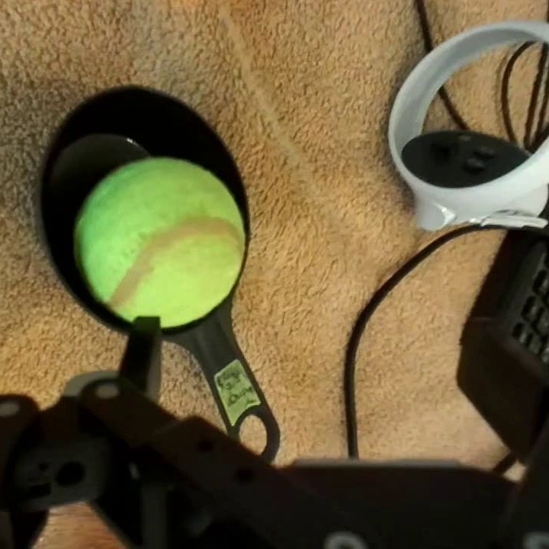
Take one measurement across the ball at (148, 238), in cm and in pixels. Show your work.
Real size ≈ 6.1 cm
Edge pixels: (76, 224), (242, 257)
Size in pixels = √((242 − 76)² + (257 − 224)²) = 169 px
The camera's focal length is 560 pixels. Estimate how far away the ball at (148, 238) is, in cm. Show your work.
Depth = focal length × real size / size in pixels = 560 × 6.1 / 169 = 20.2 cm
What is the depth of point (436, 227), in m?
0.300
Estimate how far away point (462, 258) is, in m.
0.343
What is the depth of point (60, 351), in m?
0.230
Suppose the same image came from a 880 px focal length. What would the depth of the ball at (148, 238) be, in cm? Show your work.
Depth = focal length × real size / size in pixels = 880 × 6.1 / 169 = 31.8 cm
